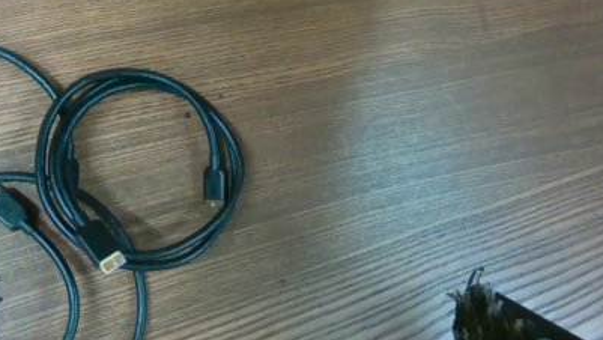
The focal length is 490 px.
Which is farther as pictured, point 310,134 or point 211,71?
point 310,134

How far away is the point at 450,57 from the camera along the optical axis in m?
0.387

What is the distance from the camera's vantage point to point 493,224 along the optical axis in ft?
1.265

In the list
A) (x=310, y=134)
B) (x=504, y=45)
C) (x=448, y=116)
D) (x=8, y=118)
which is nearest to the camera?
(x=8, y=118)

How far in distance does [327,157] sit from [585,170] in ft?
0.756

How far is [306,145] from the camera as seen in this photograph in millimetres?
331

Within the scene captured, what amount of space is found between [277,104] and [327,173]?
0.057 metres

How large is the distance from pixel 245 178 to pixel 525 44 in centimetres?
26.5

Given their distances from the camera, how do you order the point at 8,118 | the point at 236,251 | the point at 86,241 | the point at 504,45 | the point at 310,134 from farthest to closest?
the point at 504,45, the point at 310,134, the point at 236,251, the point at 8,118, the point at 86,241

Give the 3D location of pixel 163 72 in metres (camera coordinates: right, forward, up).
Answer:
(-0.087, 0.296, 0.061)

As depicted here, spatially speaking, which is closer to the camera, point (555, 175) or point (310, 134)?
point (310, 134)

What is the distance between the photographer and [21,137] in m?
0.259

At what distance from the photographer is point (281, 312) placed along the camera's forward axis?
1.028 ft

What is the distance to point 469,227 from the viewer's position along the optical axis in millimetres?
377

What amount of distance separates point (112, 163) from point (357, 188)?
0.535 feet

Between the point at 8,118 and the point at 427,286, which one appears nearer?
the point at 8,118

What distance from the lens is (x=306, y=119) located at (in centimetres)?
33.3

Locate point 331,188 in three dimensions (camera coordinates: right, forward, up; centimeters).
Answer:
(1.9, 33.5, -1.2)

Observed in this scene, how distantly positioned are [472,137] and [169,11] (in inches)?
9.51

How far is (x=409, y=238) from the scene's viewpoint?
35.6 cm

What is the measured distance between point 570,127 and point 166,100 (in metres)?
0.329

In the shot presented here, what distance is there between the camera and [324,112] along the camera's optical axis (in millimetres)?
339

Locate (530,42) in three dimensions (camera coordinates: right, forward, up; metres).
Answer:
(0.185, 0.420, 0.105)
